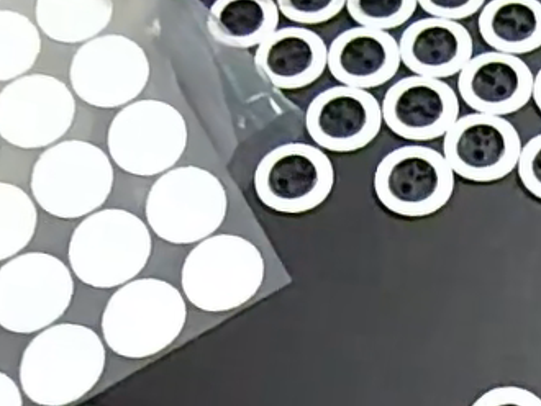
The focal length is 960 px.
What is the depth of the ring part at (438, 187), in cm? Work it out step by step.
Opposite edges: (372, 181), (454, 181)
Actual size ≈ 3.0 cm
Apparent size = 454 − 372 = 82 px
Depth = focal length × actual size ÷ apparent size = 960 × 3.0 ÷ 82 = 35.1 cm
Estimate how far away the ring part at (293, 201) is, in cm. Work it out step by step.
Opposite edges: (253, 179), (334, 179)
Actual size ≈ 3.0 cm
Apparent size = 334 − 253 = 81 px
Depth = focal length × actual size ÷ apparent size = 960 × 3.0 ÷ 81 = 35.6 cm
